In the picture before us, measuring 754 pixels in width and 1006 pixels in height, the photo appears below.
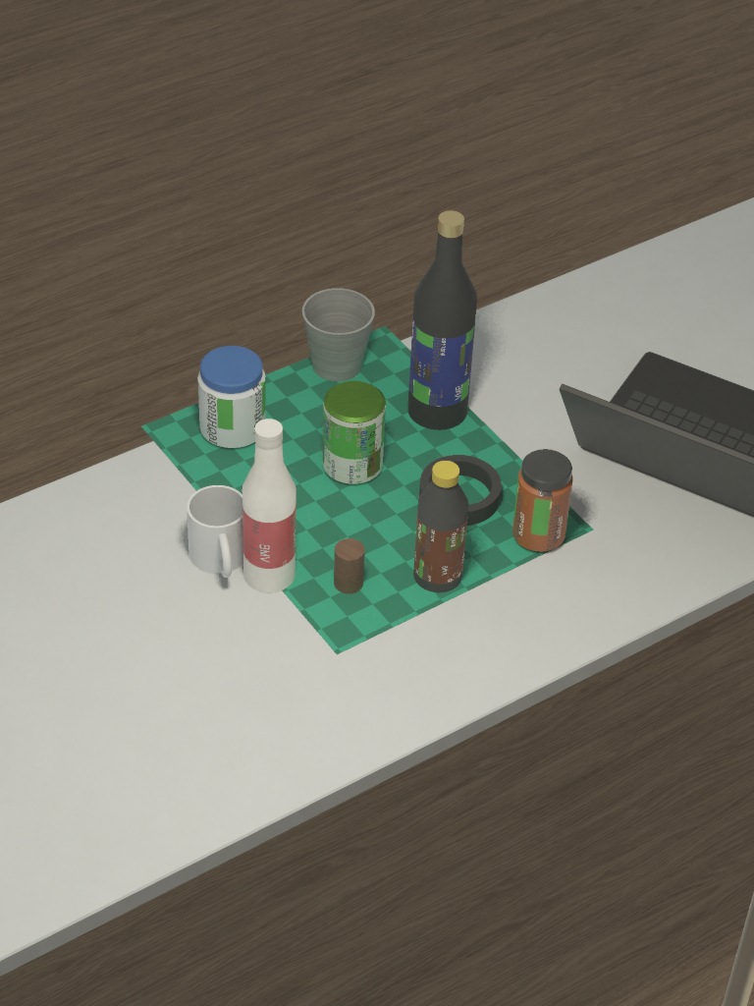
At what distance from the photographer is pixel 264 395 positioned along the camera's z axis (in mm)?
2542

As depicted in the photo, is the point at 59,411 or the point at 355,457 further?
the point at 59,411

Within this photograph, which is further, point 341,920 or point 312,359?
point 341,920

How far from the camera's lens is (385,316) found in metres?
4.094

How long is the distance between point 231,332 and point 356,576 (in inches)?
68.26

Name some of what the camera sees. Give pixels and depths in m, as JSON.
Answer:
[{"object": "cylinder", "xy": [349, 566], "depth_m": 2.367}, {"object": "bottle", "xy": [443, 333], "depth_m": 2.491}]

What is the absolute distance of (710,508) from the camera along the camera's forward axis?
2520mm

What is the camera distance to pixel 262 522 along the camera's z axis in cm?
231.6

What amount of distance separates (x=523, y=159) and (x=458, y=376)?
203.5 centimetres

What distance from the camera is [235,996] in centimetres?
299.9

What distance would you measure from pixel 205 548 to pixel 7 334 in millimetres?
1751

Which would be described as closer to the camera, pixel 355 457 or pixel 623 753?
pixel 355 457

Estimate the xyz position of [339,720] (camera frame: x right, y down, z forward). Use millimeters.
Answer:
(-41, 238, 2267)

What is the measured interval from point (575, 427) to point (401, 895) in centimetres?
94.1

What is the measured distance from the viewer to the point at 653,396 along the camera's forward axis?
264.3 centimetres

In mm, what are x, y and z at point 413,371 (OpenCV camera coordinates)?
(45, -162, 2561)

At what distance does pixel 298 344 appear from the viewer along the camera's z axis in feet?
13.211

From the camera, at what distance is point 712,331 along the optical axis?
9.046 ft
